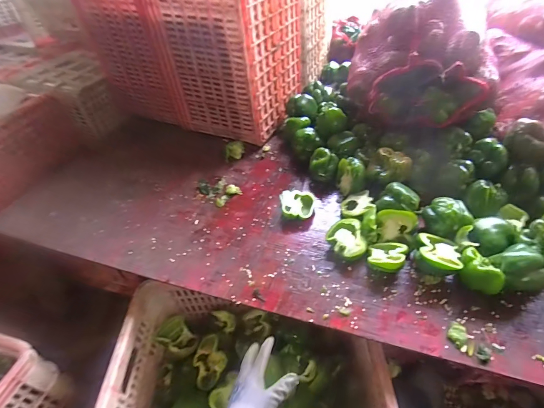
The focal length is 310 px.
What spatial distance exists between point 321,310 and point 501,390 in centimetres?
57.1

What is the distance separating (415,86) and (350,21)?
92.5cm

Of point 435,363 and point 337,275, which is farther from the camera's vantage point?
point 435,363

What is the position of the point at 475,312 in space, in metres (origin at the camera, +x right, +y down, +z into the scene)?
(0.376, 0.200, 0.535)

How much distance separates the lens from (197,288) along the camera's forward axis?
2.055 feet

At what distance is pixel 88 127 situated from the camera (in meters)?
1.264

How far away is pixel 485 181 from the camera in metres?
0.685

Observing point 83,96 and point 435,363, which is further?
point 83,96

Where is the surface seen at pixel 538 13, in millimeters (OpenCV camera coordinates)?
(834, -596, 891)

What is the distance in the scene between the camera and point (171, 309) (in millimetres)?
850

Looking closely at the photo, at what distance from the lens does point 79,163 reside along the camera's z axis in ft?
3.394

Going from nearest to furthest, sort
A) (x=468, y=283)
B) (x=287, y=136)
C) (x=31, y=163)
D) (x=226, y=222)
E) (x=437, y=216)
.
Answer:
1. (x=468, y=283)
2. (x=437, y=216)
3. (x=226, y=222)
4. (x=287, y=136)
5. (x=31, y=163)

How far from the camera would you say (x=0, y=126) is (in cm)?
112.9

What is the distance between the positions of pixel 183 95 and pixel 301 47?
0.464 m

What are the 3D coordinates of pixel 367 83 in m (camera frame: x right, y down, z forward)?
(0.264, -0.331, 0.824)

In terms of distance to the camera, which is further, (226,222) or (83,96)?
(83,96)

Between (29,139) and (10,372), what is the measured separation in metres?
0.844

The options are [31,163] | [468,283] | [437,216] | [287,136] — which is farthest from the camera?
[31,163]

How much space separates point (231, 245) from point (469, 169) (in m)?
0.596

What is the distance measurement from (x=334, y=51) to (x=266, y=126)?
738mm

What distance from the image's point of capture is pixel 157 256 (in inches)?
27.71

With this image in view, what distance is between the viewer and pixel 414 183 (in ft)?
2.501

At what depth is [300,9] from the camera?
1042 mm
